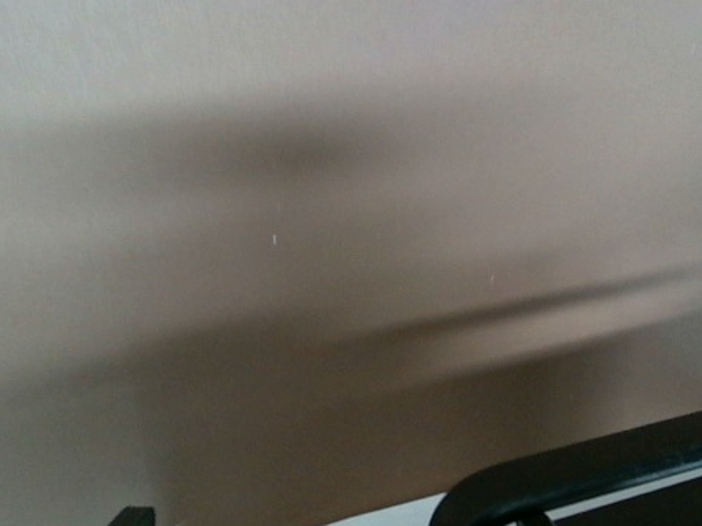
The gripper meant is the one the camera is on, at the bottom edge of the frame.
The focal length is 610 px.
From what the wrist cam shows, up or down to be dead-on the handle near x=622, y=467?
up

Find the left/right offset of the handle near x=622, y=467 relative to the tips of the gripper. (Unit: centimetres)
right 6.8 centimetres

